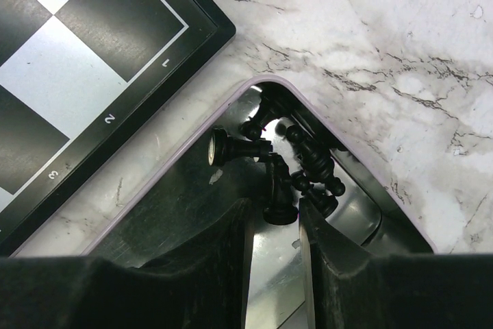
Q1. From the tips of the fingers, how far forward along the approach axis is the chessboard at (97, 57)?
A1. 0.02 meters.

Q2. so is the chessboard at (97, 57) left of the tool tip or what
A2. Yes.

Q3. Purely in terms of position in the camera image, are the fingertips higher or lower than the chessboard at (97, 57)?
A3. Lower.

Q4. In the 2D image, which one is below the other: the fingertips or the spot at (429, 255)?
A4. The spot at (429, 255).

